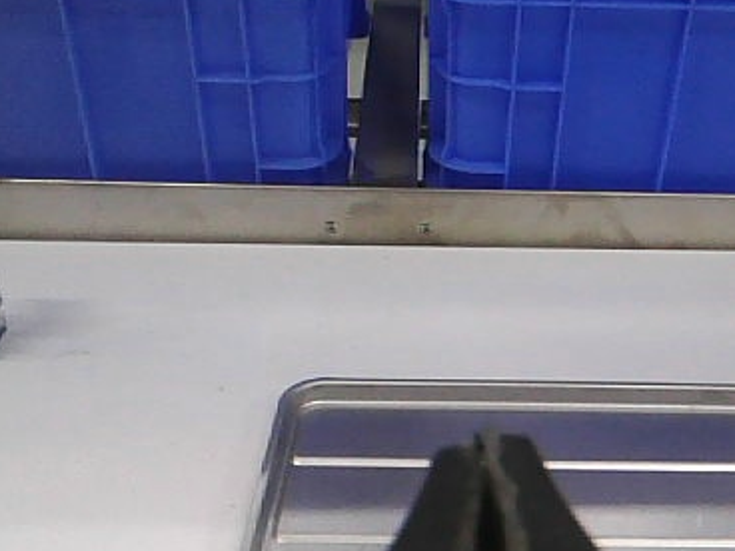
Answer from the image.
the tray at pixel (714, 532) forward distance from tips along the approach axis (meters) = 0.220
the tray at pixel (714, 532) left or right of hand = right
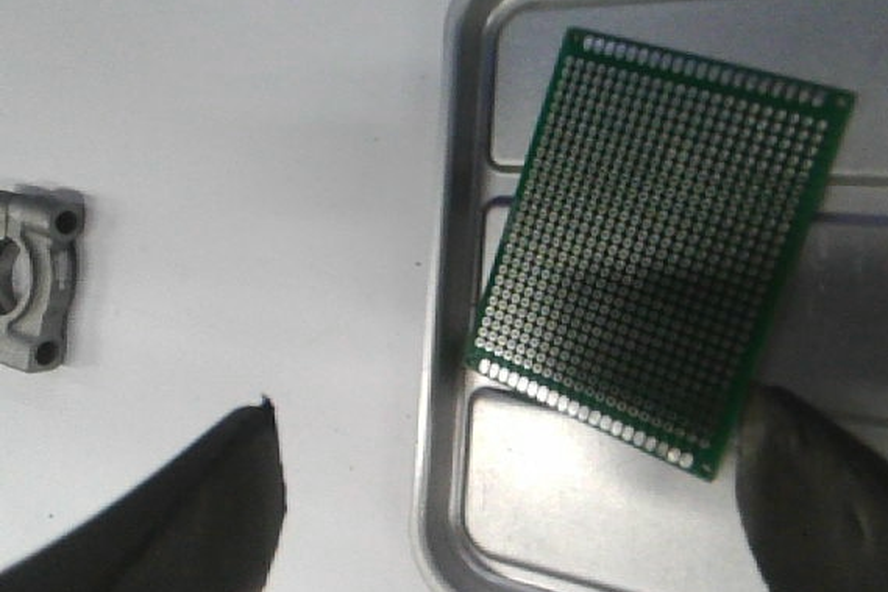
the green circuit board at pixel (664, 247) forward distance from tips along the approach axis (meters) = 0.053
the grey metal tray at pixel (453, 356) left or right of hand = left
